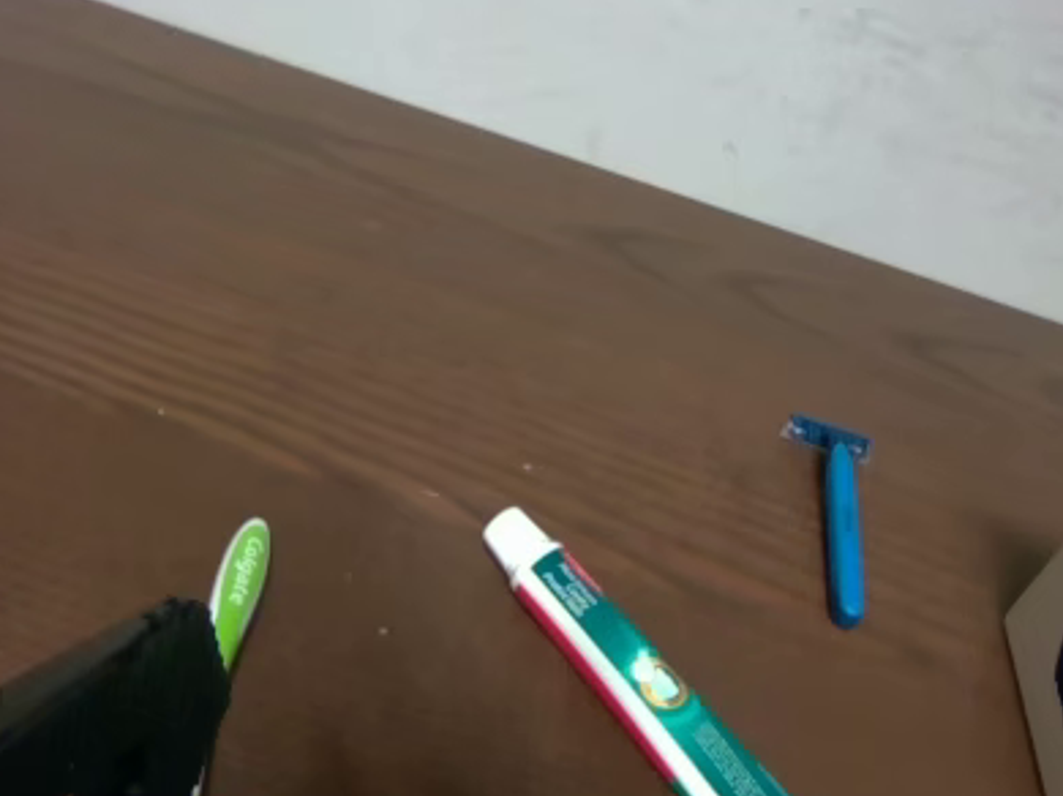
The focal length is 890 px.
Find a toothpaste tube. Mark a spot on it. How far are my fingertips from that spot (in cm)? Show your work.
Where the fingertips would meet: pixel (612, 640), depth ~ 9.5 cm
Toothpaste tube: pixel (696, 751), depth ~ 25.4 cm
Ahead = object depth - fingertip depth = 25.4 - 9.5 = 15.9 cm
Right of the fingertips ~ 2.3 cm
Down from the fingertips ~ 8.8 cm
Straight-line distance = sqrt(ahead**2 + right**2 + down**2) = sqrt(15.9**2 + 2.3**2 + 8.8**2) = 18.3 cm
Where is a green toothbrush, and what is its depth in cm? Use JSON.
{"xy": [235, 598], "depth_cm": 25.6}
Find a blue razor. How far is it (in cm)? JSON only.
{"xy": [846, 445], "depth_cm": 40.5}
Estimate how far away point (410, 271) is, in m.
0.441
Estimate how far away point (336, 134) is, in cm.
54.1
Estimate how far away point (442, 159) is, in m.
0.556
